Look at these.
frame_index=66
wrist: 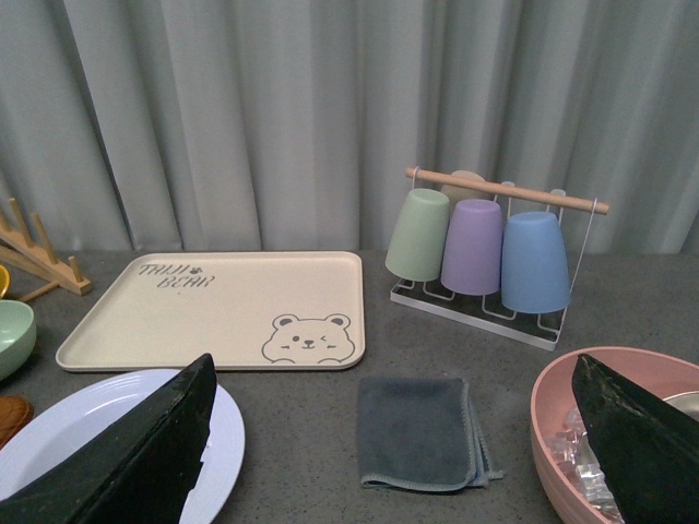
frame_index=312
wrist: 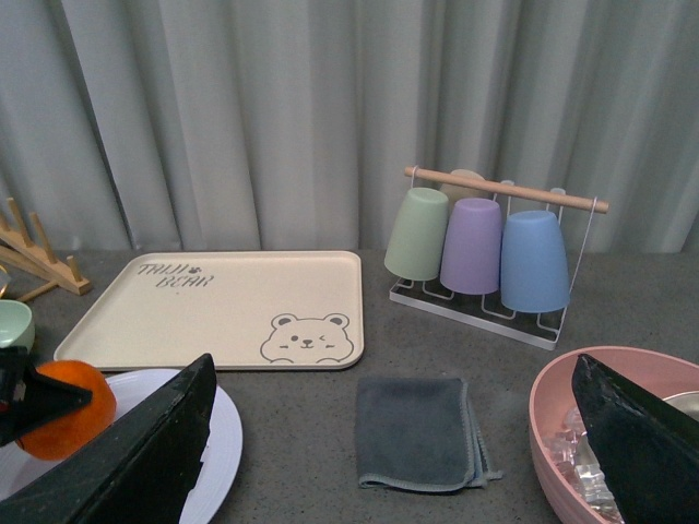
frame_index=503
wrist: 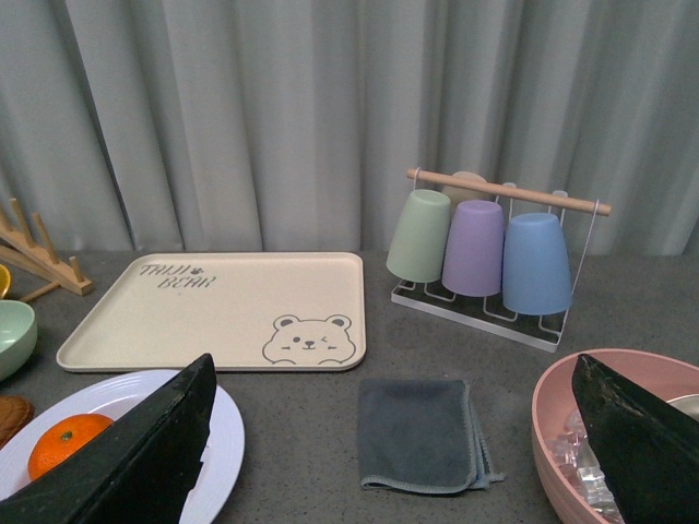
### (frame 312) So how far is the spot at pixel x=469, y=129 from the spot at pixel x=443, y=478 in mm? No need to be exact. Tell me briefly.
Best guess: 520 millimetres.

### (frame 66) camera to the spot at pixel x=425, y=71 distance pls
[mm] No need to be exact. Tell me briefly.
Around 637 millimetres.

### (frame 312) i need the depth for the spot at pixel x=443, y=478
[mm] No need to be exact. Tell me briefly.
About 388 millimetres from the camera.

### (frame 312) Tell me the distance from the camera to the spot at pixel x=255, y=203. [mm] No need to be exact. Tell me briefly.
About 750 millimetres.

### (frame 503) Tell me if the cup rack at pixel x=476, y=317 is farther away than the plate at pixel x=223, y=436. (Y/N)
Y

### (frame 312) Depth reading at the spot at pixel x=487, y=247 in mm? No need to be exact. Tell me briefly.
Around 527 millimetres.

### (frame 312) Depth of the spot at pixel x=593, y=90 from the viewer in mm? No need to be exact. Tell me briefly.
Approximately 679 millimetres.

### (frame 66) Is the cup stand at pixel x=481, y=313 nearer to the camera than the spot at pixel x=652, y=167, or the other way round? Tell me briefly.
Closer: the cup stand at pixel x=481, y=313

